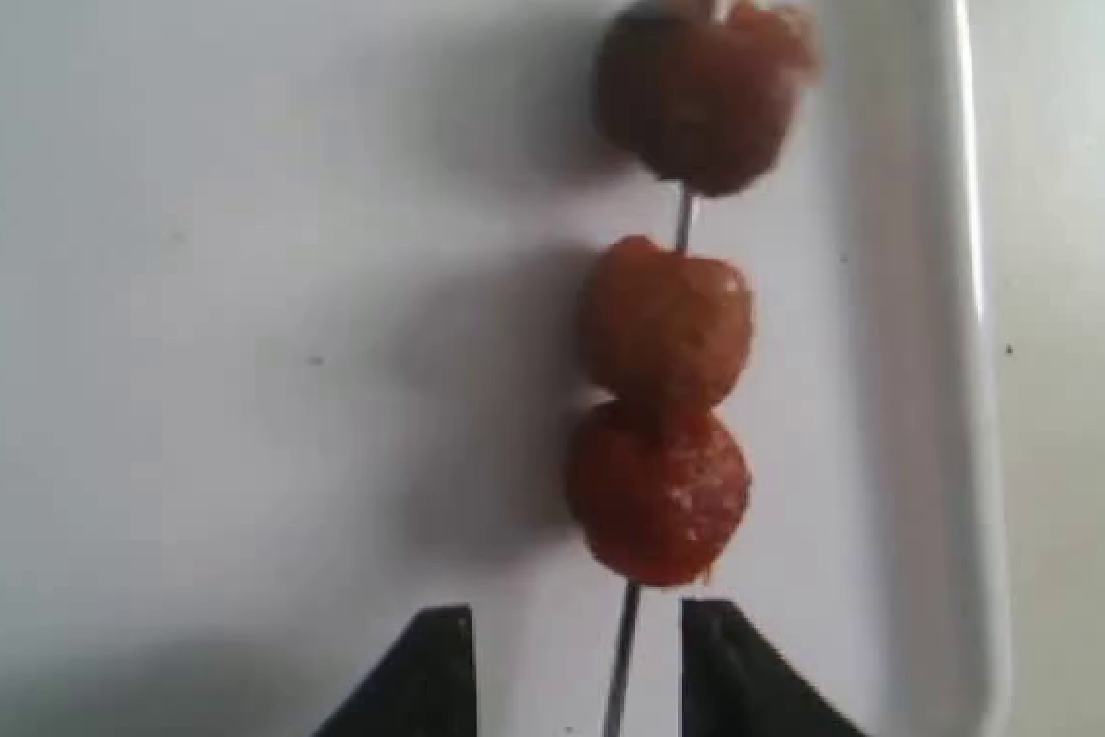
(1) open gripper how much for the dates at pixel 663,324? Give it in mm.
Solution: 23 millimeters
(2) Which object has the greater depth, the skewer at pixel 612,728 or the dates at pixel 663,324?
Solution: the skewer
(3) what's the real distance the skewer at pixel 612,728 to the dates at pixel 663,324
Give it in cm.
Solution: 7.1 centimeters
